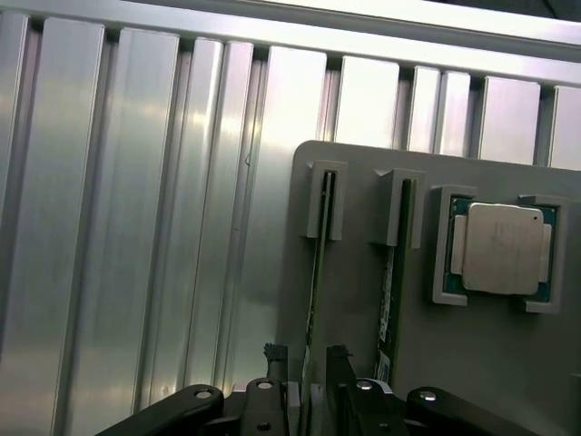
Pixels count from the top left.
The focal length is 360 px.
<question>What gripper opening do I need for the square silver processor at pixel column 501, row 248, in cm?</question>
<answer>That'd be about 4.9 cm.</answer>
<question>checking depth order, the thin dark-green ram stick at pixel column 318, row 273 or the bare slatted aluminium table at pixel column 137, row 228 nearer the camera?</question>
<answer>The thin dark-green ram stick sits closer.</answer>
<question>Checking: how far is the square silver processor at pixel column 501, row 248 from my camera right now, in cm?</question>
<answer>Somewhere near 17.1 cm.</answer>
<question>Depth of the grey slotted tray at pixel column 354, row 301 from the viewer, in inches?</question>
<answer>Depth: 7.1 in.</answer>
